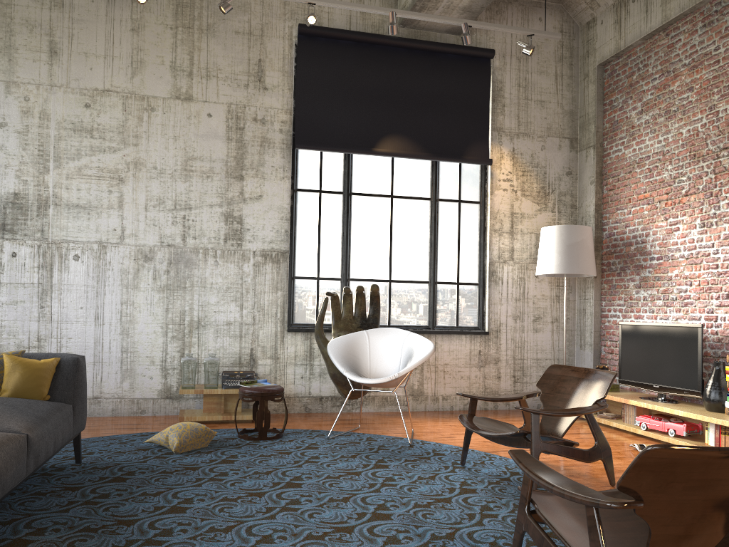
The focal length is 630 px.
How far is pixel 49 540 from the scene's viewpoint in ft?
10.4

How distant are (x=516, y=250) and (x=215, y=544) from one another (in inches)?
230

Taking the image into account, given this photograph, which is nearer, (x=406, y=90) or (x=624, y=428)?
(x=624, y=428)

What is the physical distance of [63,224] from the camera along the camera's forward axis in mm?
6714

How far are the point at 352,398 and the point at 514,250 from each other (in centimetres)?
283

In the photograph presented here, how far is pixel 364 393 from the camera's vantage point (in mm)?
7038

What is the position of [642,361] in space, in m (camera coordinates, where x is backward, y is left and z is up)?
(-6.60, -2.91, -0.71)

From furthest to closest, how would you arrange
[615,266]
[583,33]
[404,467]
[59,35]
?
[583,33] → [615,266] → [59,35] → [404,467]

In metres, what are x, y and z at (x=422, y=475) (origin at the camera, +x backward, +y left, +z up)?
(-4.60, -0.42, -1.32)

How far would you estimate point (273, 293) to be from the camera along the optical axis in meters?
7.25

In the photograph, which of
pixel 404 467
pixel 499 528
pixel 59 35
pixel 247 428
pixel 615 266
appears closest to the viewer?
pixel 499 528

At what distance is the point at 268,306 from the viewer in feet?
23.7

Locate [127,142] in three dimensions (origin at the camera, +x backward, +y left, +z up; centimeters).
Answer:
(-689, 259, 165)

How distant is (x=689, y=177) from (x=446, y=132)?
279 cm

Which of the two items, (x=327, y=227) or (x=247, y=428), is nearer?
(x=247, y=428)

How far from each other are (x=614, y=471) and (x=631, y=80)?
4.99 meters

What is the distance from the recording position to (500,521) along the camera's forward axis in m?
3.62

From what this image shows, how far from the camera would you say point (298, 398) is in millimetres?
7291

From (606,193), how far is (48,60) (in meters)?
6.57

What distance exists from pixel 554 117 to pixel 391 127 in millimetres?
2233

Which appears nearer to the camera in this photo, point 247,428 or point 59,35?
point 247,428

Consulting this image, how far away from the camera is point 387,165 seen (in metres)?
7.73

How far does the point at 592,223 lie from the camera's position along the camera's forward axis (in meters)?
7.91
